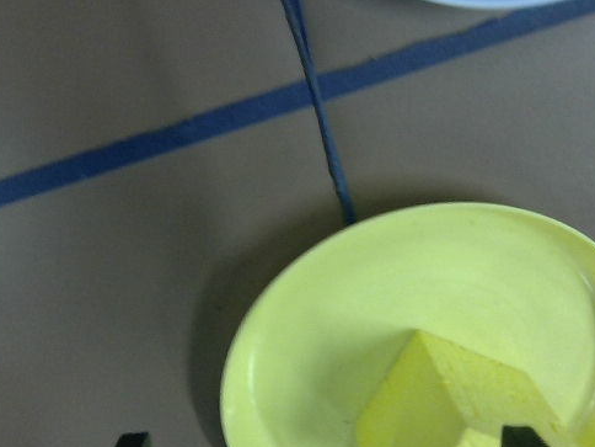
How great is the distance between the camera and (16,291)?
243 mm

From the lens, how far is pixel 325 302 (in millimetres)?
247

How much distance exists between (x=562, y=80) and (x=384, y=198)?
0.08m

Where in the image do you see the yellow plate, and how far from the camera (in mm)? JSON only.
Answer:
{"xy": [289, 371], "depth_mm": 259}

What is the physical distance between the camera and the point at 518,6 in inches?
7.67

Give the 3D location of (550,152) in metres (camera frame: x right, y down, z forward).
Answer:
(0.101, -0.029, 0.232)

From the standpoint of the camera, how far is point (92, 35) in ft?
0.68

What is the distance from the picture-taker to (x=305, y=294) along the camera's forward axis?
0.802ft

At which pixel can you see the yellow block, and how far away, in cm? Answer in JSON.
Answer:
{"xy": [444, 431], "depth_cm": 20.5}

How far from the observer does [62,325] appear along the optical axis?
0.25 meters

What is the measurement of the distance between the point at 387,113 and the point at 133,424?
18.8 cm

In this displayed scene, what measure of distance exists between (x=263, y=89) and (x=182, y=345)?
120 mm

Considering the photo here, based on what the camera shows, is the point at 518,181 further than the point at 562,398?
No

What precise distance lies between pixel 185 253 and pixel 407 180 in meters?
0.10

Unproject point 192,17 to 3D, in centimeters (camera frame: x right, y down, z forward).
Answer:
(-3.8, -7.4, 20.6)

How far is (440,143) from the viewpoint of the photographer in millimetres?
228

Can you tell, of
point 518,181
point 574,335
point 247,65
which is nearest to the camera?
point 247,65

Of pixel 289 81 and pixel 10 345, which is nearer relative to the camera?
pixel 289 81

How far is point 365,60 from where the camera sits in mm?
215
